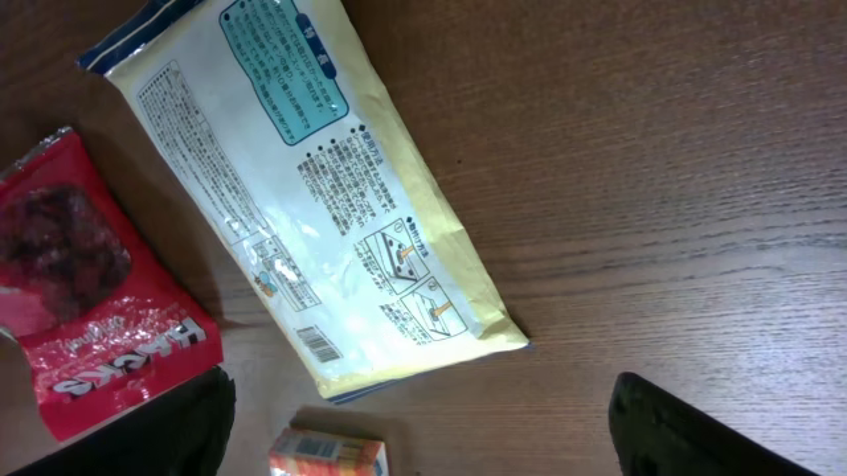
Measured at the fingertips, my distance to the packet at pixel column 245, row 79 is 15.4 cm.
Measured at the fingertips, my distance to the orange box at pixel column 310, row 454 is 21.7 cm.
Measured at the fingertips, my distance to the red snack bag at pixel column 115, row 335 is 24.6 cm.
